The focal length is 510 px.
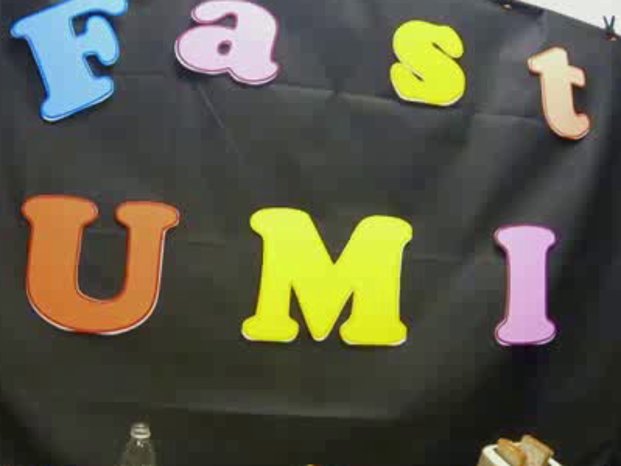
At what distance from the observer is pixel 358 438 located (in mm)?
914

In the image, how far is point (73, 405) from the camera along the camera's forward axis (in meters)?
0.795

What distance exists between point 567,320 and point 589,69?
2.324 ft

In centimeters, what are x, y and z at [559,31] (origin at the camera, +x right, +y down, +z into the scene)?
(70.1, -59.9, 111.6)

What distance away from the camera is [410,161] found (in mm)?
994

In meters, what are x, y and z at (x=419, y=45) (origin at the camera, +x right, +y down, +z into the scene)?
(0.261, -0.466, 1.024)

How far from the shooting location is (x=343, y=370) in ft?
3.033

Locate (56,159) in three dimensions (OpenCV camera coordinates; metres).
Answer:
(-0.486, -0.169, 0.866)

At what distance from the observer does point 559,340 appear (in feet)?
3.193

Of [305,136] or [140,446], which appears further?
[305,136]

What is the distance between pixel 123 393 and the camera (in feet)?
2.700

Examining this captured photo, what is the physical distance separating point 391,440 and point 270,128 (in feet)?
2.454

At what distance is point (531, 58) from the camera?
108.0 centimetres

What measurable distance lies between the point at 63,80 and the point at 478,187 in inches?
35.21

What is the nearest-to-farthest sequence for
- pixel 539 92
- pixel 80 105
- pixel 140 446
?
1. pixel 140 446
2. pixel 80 105
3. pixel 539 92

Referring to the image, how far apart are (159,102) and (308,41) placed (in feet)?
1.143

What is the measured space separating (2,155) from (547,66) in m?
1.263

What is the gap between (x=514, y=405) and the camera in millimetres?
958

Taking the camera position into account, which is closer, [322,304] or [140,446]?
[140,446]

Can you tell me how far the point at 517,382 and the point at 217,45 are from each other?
1.018m

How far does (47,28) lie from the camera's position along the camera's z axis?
2.866 feet

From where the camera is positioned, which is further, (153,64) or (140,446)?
(153,64)

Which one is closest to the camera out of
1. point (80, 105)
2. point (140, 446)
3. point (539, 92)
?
point (140, 446)
